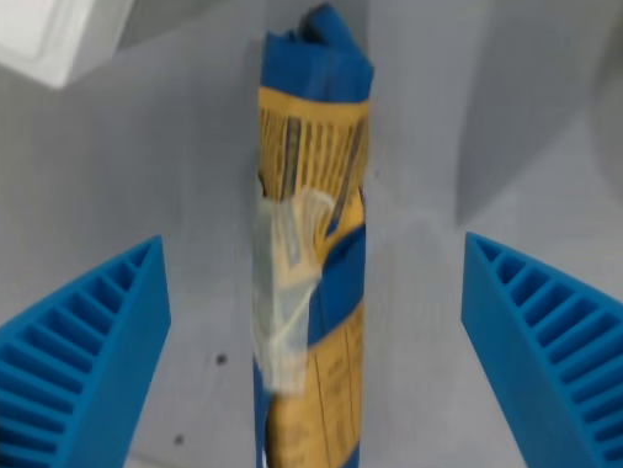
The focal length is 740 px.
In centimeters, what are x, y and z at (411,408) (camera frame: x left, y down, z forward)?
(-3.3, 5.8, 24.5)

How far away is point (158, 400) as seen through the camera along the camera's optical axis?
9.56 inches

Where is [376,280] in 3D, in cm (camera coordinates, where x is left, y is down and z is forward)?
(-2.0, 1.4, 22.5)

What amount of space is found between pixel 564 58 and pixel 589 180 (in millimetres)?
36

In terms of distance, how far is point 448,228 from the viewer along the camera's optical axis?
218 millimetres

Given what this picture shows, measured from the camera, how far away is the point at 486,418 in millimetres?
246

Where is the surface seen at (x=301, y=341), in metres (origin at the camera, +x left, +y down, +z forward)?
(0.003, 0.028, 0.193)

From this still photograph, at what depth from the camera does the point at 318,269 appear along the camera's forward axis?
0.190 meters

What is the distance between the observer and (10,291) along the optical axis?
0.744 feet

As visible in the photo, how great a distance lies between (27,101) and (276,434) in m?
0.113

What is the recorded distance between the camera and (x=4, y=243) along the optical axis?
0.220 metres

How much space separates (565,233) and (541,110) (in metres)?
0.039

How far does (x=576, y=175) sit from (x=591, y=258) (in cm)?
2.7

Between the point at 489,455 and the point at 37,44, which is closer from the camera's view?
the point at 37,44

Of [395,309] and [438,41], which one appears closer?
[438,41]

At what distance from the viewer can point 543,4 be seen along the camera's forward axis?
0.635ft

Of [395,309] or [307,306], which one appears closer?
[307,306]

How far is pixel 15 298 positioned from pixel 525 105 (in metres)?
0.160

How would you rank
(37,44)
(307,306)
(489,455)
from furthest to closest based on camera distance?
1. (489,455)
2. (307,306)
3. (37,44)

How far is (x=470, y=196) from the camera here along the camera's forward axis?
0.214 meters

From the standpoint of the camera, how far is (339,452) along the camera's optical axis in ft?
0.718

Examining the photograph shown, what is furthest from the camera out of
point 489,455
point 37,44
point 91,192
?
point 489,455
